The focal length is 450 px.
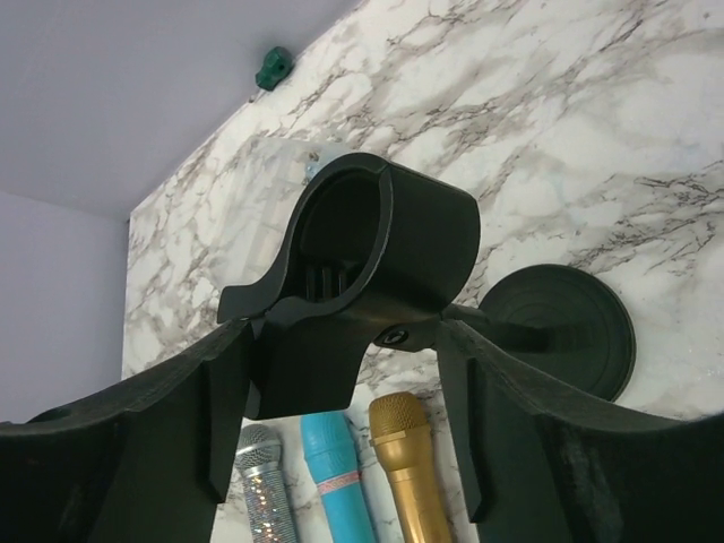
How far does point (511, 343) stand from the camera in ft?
0.991

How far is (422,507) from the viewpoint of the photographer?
0.319m

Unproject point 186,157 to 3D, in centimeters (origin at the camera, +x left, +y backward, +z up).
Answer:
(30.5, -75.4, 19.8)

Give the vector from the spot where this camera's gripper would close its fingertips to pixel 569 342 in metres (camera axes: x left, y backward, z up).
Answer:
(-0.141, -0.143, -0.025)

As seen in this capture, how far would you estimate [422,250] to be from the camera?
11.7 centimetres

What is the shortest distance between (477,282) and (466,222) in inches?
9.39

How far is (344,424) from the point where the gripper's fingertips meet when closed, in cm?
26.8

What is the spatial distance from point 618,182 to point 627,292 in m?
0.076

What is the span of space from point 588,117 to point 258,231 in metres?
0.391

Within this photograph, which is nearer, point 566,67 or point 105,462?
point 105,462

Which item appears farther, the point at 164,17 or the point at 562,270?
the point at 164,17

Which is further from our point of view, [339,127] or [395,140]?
[339,127]

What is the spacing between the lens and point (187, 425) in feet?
0.289

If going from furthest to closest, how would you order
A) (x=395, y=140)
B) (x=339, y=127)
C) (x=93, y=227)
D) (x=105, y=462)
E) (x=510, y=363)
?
(x=93, y=227) > (x=339, y=127) > (x=395, y=140) > (x=510, y=363) > (x=105, y=462)

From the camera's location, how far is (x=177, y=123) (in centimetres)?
68.3

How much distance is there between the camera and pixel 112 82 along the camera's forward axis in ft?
1.948

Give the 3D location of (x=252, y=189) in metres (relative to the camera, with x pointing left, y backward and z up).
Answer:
(0.151, -0.598, 0.114)

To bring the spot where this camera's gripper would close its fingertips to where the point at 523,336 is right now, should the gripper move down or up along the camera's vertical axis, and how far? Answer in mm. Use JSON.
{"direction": "down", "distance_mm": 23}

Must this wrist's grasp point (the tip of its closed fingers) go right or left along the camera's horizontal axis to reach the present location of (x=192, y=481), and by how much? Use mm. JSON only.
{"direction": "left", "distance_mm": 29}

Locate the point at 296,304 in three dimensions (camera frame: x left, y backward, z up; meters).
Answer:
(0.021, -0.134, -0.009)

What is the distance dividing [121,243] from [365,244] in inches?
35.29

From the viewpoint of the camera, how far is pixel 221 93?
2.097 feet

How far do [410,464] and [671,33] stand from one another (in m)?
0.349

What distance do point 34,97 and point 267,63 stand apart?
32.8cm

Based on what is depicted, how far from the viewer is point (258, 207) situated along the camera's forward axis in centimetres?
58.0

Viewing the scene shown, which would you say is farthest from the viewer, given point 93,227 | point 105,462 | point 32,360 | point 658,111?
point 93,227

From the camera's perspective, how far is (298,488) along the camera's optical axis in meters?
0.445
